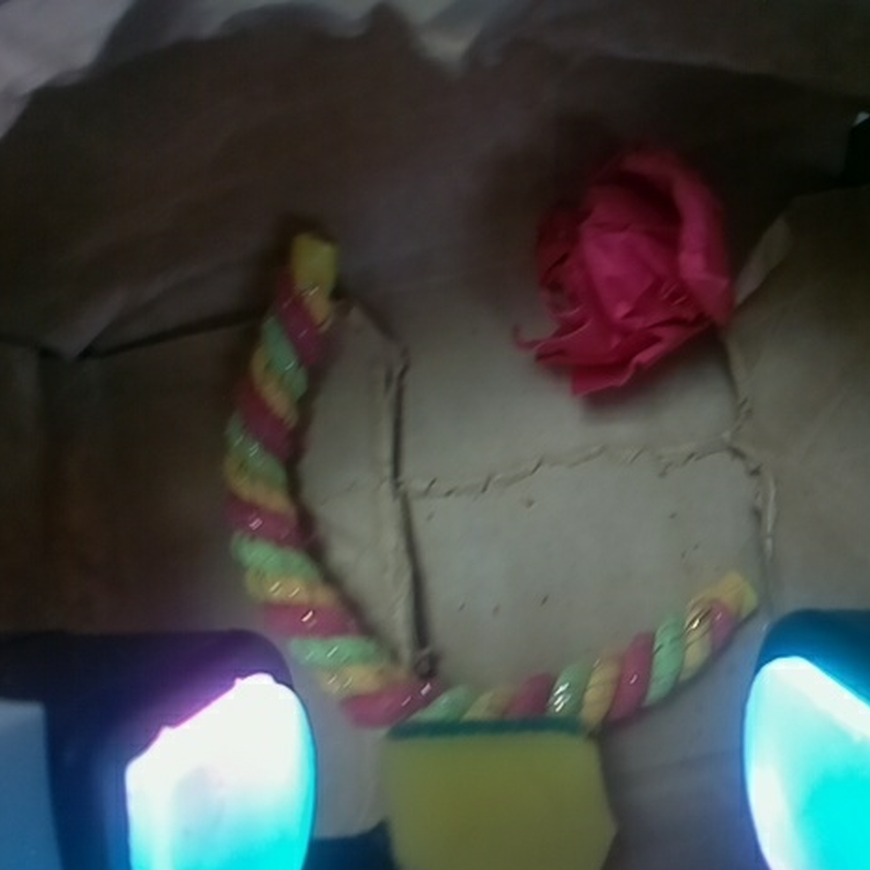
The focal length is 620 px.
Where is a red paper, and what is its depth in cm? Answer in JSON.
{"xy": [629, 272], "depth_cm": 14.2}
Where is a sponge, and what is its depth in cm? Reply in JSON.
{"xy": [497, 811], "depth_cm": 12.7}
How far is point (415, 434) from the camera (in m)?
0.187
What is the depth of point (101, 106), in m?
0.115
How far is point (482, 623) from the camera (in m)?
0.180
